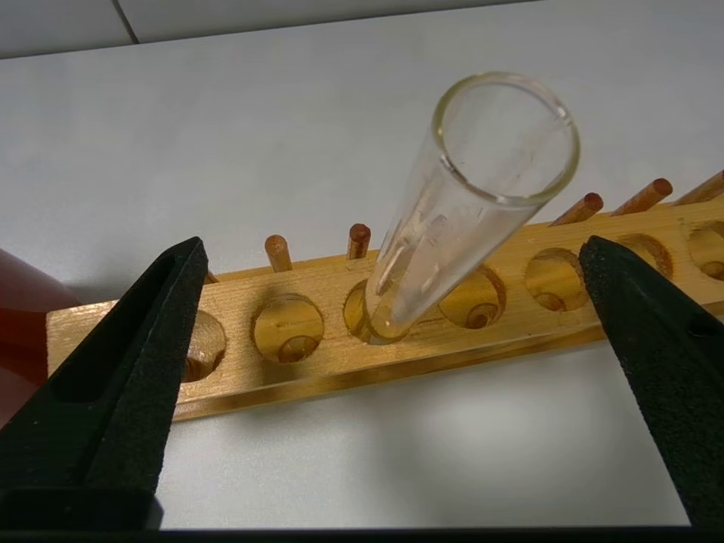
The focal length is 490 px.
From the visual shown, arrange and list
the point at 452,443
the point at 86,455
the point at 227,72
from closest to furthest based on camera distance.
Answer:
the point at 86,455 < the point at 452,443 < the point at 227,72

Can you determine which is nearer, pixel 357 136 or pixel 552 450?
pixel 552 450

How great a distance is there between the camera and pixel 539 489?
0.221 meters

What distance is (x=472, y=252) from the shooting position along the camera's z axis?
81mm

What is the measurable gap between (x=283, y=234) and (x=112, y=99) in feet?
0.430

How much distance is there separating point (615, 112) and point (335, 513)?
269mm

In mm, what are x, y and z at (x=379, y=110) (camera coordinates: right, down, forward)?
(10, -93, 280)

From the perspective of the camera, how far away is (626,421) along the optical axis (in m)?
0.232

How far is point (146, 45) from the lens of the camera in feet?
0.943

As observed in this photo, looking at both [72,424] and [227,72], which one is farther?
[227,72]

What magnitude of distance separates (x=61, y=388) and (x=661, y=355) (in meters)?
0.105

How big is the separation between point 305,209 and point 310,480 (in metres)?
0.133

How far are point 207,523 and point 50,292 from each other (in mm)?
117

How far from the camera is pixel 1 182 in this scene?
0.255 metres

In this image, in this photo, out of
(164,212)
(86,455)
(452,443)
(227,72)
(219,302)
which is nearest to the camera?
(86,455)

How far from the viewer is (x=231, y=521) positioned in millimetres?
211

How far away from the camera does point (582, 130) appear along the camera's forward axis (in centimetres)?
28.3

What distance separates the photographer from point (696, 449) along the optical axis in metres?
0.082

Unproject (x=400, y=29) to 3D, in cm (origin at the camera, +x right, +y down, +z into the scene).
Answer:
(2.4, -15.1, 30.0)

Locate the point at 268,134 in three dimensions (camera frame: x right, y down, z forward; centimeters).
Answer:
(-5.3, -7.7, 27.2)

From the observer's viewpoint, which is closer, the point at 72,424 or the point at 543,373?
the point at 72,424

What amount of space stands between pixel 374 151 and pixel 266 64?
8.6 centimetres

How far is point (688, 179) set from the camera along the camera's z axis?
0.906 feet
